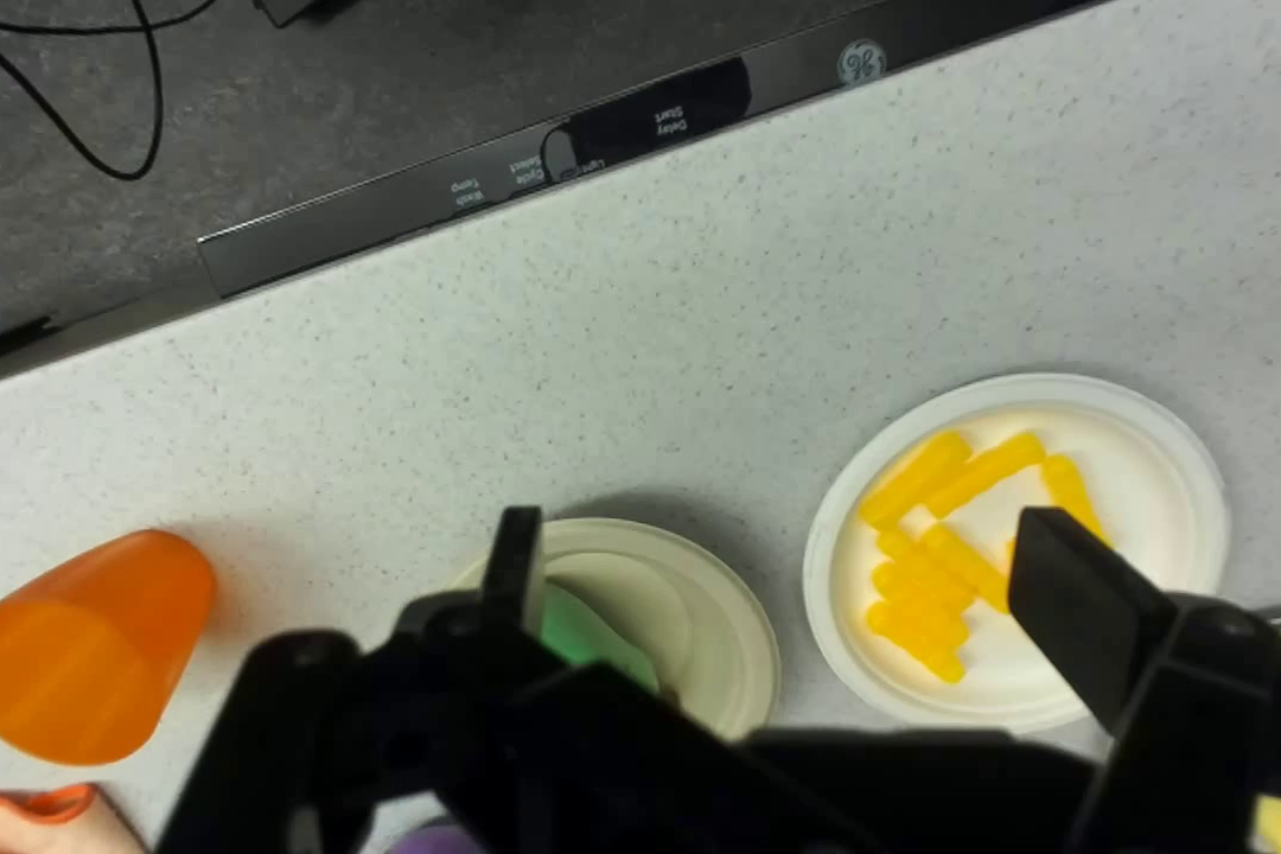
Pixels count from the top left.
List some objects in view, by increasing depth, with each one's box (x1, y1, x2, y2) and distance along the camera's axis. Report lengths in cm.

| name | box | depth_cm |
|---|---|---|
| yellow food piece | [858, 431, 973, 530] | 36.6 |
| yellow food piece | [924, 432, 1046, 518] | 36.6 |
| white plate | [804, 374, 1230, 732] | 37.1 |
| yellow food piece | [874, 528, 975, 614] | 38.2 |
| white plate | [542, 518, 780, 739] | 39.4 |
| yellow food piece | [865, 601, 965, 683] | 39.8 |

